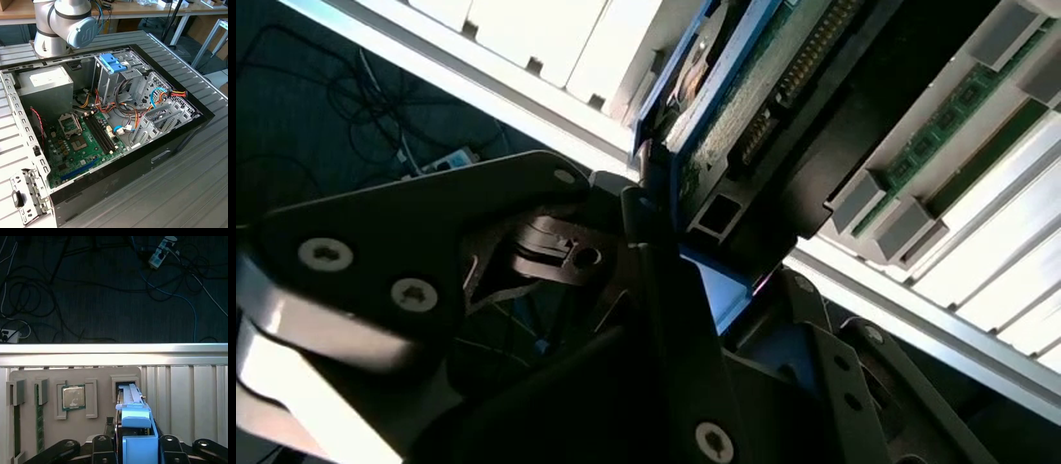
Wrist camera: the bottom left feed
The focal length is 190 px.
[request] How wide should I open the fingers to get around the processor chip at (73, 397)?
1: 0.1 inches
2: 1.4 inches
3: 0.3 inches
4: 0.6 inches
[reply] 2
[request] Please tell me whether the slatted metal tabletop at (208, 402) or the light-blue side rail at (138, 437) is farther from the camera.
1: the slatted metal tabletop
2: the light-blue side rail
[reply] 1
